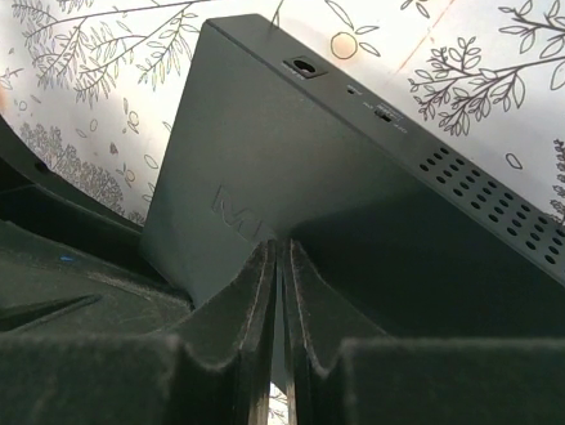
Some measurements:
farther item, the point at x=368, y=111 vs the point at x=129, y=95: point at x=129, y=95
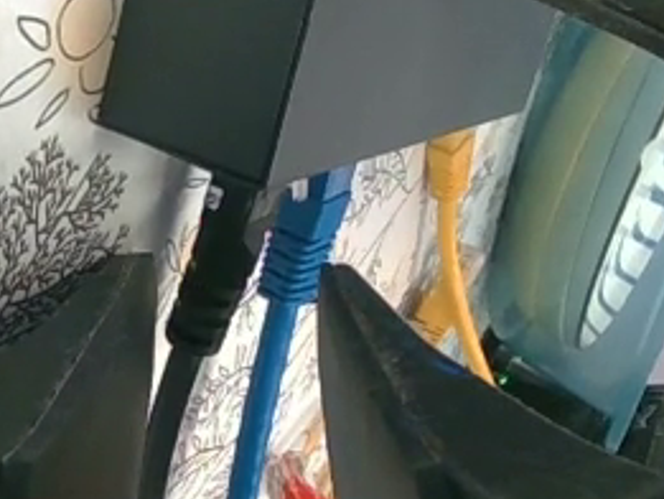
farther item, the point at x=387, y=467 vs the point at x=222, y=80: point at x=222, y=80
